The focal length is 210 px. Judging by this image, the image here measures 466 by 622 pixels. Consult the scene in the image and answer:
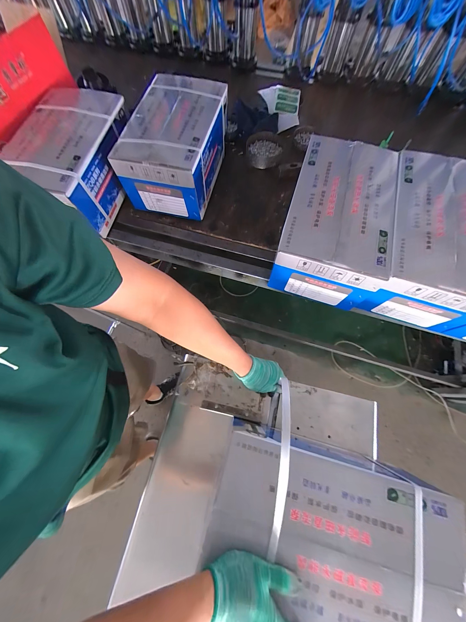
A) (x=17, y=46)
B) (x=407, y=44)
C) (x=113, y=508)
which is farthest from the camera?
(x=113, y=508)

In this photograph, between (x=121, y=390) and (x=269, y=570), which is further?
(x=121, y=390)

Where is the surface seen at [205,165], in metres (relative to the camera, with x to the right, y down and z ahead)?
(-0.077, -0.410, 0.600)

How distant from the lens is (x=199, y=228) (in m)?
0.674

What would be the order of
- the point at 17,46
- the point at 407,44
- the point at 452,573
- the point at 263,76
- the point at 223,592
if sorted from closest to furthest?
the point at 223,592 → the point at 452,573 → the point at 17,46 → the point at 407,44 → the point at 263,76

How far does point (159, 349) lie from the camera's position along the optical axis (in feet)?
4.478

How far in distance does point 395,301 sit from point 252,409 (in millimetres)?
435

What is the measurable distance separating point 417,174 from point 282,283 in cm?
40.7

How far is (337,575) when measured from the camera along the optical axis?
32.1 centimetres

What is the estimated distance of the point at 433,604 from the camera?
1.025ft

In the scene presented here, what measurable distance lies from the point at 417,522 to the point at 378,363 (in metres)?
0.921

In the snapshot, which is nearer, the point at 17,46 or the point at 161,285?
the point at 161,285

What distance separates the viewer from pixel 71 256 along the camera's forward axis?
0.685 feet

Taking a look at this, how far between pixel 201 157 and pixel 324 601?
0.898 metres

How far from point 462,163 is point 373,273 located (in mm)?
402

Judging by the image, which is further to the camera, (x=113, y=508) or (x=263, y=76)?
(x=113, y=508)

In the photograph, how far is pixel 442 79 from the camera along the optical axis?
31.35 inches

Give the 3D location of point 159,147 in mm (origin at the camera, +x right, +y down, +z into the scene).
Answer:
(-191, -423, 554)

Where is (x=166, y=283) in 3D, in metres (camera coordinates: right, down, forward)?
(-0.105, -0.044, 0.337)

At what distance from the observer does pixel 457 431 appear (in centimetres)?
113.1

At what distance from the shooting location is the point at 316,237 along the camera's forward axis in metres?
0.461

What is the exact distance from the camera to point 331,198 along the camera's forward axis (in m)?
0.487

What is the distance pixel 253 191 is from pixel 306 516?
0.859 m
